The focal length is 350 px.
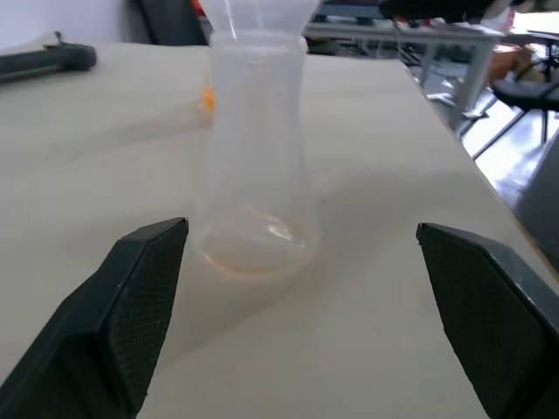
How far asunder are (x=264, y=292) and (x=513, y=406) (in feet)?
0.44

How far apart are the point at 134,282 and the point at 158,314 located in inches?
0.56

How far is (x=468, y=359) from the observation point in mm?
75

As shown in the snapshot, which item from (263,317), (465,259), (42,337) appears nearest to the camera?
(42,337)

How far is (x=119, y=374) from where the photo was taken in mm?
61

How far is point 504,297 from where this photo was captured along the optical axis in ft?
0.21

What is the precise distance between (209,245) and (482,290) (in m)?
0.17

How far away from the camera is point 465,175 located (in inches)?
12.39

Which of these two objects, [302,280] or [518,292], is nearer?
[518,292]

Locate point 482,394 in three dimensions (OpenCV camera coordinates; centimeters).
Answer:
(4.2, 3.8, 7.0)

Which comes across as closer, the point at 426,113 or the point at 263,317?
the point at 263,317

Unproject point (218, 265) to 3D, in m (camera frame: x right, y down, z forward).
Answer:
(-0.035, 0.032, 0.200)

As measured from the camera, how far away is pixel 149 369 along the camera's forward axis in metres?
0.07

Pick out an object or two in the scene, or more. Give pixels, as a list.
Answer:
- clear funnel (259,17)

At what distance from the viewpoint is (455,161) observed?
33.9 cm

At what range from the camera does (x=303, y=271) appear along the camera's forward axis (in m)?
0.20

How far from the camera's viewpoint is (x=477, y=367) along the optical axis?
7.2 centimetres

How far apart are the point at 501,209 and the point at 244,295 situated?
21.9 cm
